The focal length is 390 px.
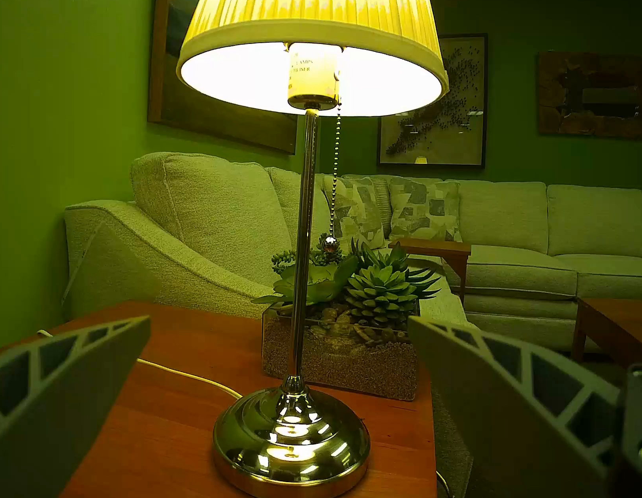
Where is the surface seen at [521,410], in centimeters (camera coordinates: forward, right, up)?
(7.5, 4.0, -3.2)

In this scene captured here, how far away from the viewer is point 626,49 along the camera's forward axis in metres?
2.44

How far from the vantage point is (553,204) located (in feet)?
8.27

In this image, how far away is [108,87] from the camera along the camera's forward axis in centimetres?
97.2

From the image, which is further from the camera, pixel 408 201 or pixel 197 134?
pixel 408 201

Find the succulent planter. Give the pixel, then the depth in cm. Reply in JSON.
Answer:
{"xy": [339, 356], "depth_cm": 48.9}

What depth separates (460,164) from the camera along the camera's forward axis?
287.9cm

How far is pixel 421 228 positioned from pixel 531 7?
6.243ft

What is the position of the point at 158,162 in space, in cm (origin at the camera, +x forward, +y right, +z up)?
(89.4, -39.8, 21.1)

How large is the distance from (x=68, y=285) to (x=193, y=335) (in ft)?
1.61

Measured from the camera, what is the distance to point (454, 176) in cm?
291.7

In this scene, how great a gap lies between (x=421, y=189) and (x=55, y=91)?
2.12m

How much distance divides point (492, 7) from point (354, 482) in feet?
10.91

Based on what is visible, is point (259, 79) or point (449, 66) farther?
point (449, 66)

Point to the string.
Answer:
(336,170)

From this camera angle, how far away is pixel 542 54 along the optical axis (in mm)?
2622

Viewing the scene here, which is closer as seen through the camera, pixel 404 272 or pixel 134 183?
pixel 404 272

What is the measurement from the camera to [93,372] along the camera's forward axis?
0.253ft

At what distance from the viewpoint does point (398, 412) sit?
0.45 m
